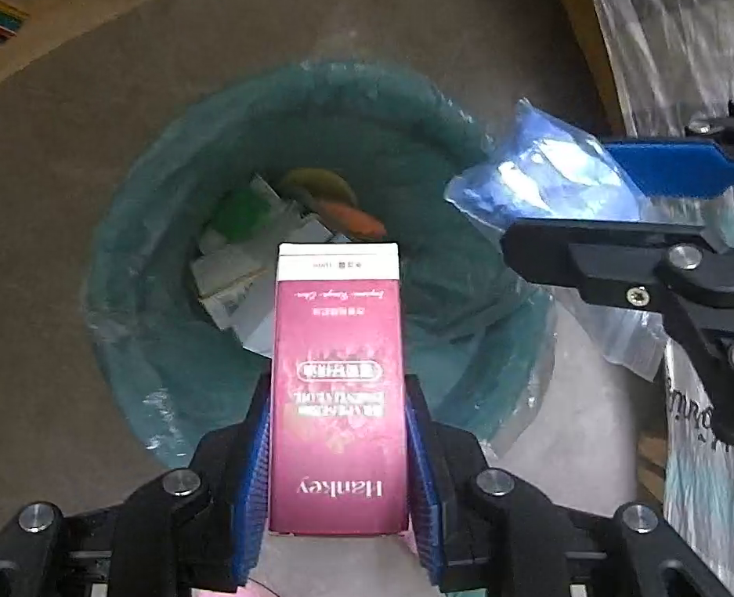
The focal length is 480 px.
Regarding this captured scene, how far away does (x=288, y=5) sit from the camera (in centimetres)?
45.2

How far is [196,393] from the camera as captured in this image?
278 mm

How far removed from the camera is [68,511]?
1.540 feet

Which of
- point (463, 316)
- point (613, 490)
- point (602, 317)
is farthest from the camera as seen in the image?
point (613, 490)

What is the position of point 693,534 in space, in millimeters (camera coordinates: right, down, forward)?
(470, 339, 511)

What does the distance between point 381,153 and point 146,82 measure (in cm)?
28.5

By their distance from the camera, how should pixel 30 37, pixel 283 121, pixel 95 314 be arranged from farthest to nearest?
pixel 30 37 → pixel 283 121 → pixel 95 314

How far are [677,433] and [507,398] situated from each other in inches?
16.25

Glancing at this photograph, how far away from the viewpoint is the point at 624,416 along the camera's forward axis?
65.9cm

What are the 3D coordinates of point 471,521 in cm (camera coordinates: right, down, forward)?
(1.8, 3.8, 7.4)

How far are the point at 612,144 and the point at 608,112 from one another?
0.429 meters

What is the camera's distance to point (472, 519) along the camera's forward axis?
0.245ft

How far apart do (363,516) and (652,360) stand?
0.296 feet

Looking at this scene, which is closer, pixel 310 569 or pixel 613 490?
pixel 310 569

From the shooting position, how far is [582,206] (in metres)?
0.114

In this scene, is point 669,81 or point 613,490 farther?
point 613,490

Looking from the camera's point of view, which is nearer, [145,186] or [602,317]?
[602,317]

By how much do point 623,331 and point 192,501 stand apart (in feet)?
0.354

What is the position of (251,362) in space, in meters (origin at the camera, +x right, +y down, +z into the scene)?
(-0.098, 0.055, 0.402)

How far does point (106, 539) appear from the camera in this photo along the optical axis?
0.063m

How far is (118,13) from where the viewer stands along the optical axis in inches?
15.86

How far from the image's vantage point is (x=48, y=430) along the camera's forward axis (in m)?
0.452

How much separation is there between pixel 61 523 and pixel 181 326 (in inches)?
10.91
